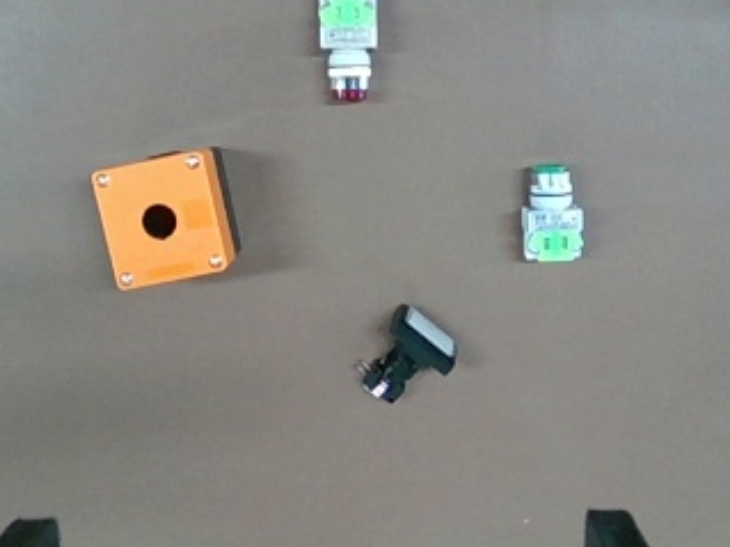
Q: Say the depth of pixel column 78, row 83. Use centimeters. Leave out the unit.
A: 60.0
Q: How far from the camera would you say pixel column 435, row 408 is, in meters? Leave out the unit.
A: 0.643
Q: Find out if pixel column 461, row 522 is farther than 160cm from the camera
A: No
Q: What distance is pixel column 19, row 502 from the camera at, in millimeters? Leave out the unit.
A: 662
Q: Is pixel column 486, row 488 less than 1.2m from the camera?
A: Yes
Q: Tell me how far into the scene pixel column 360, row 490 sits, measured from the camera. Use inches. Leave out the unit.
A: 25.8
